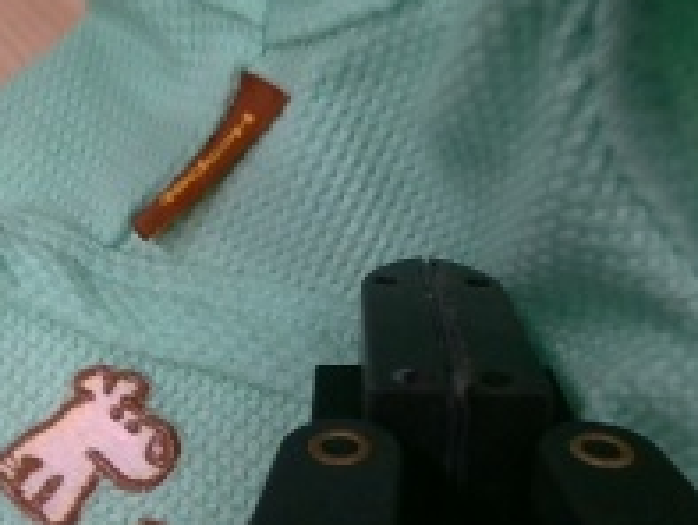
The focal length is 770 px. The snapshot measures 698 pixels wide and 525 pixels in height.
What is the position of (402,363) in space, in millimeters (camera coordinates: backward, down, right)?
(-73, 10, 5)

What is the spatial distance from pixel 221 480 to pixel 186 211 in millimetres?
50

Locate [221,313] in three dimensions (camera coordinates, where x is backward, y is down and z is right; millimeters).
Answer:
(-106, 7, -18)

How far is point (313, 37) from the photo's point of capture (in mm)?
131

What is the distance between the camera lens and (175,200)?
129 millimetres

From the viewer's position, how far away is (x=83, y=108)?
0.142 meters

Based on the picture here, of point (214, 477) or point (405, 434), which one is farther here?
point (214, 477)

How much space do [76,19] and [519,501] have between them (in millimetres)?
130

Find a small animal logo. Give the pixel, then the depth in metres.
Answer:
[83, 438], 0.114 metres

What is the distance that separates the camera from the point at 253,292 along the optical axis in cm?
10.7

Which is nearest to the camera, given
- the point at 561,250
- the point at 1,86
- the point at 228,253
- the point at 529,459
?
the point at 529,459

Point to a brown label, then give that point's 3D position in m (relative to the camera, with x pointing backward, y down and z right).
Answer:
(210, 157), at (-0.131, -0.018, -0.024)

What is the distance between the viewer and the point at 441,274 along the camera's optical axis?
0.297 feet

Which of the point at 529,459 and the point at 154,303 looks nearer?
the point at 529,459

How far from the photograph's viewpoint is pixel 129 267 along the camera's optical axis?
0.125 meters

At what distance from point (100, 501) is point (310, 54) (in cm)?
7.8

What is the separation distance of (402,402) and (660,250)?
1.62 inches

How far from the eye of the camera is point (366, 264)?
10.3 cm

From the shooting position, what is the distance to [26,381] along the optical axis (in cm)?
11.8
